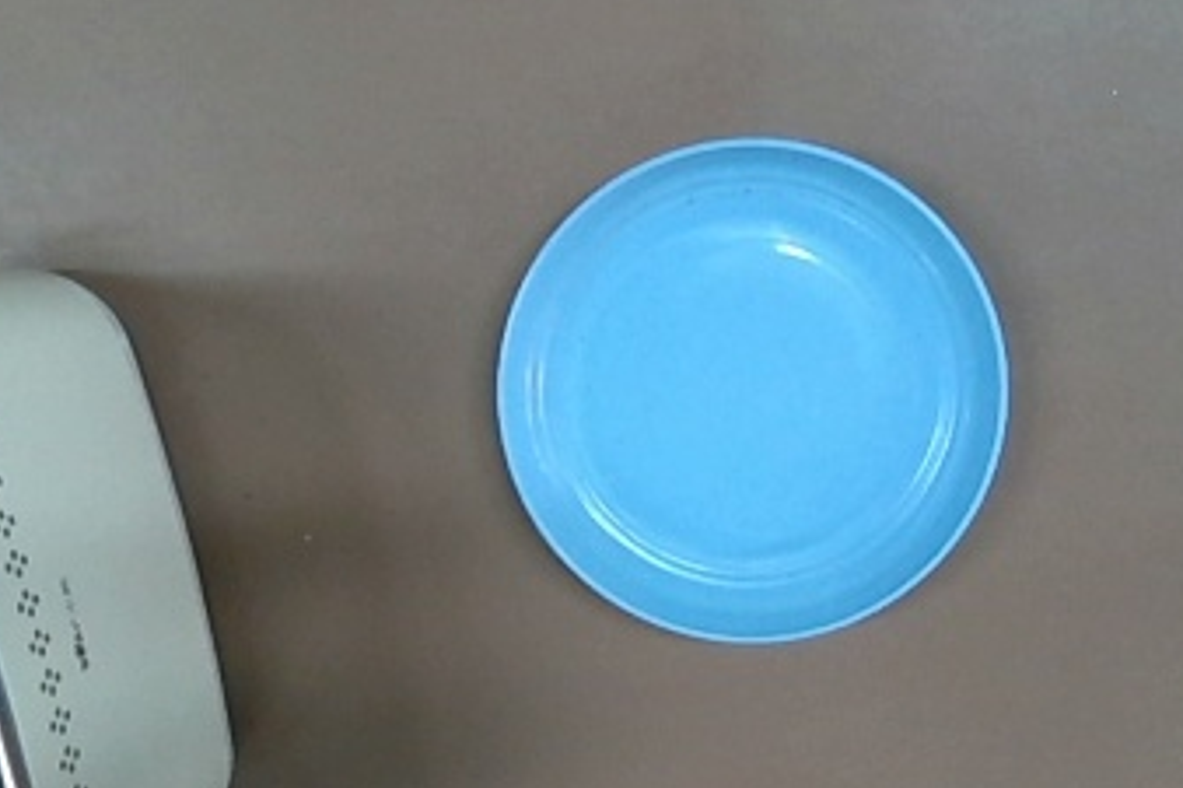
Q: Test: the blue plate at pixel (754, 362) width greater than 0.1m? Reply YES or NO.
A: YES.
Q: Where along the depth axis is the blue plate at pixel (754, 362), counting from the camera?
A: I'd estimate 21.4in.
